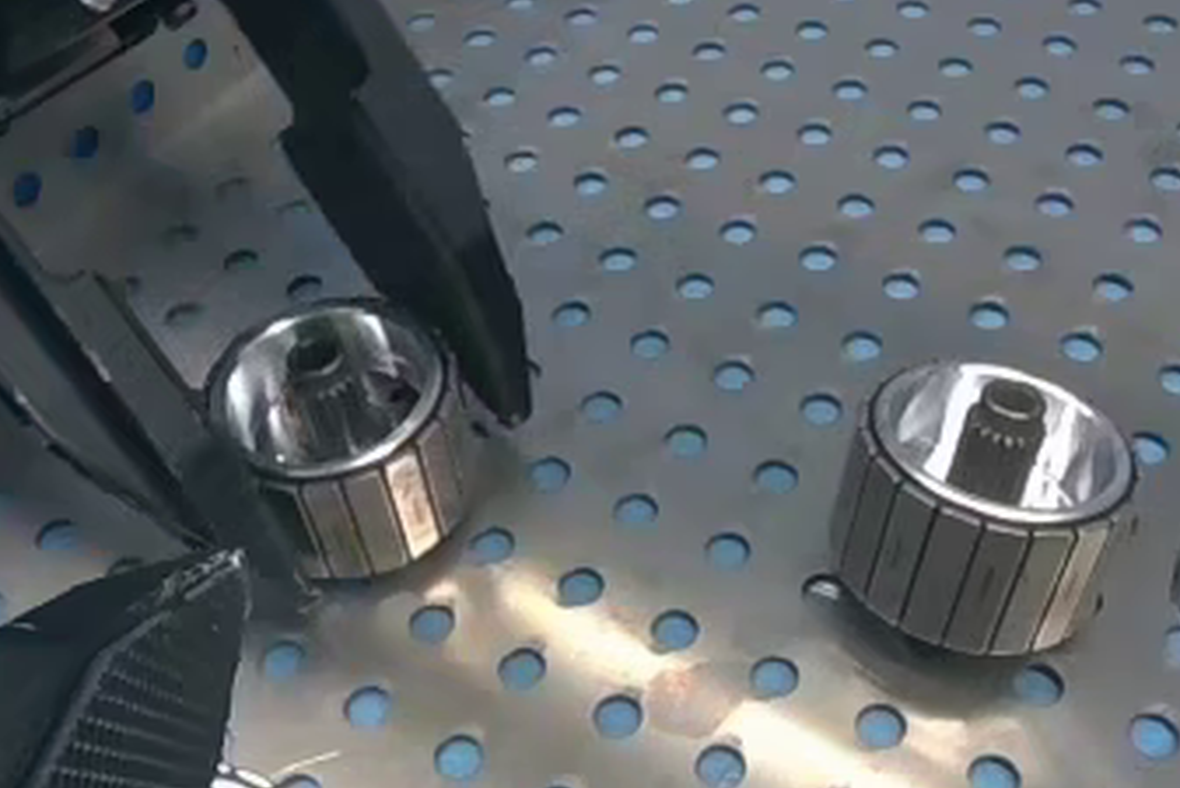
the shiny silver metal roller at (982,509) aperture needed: 3.6 cm
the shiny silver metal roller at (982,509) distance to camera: 18.0 cm
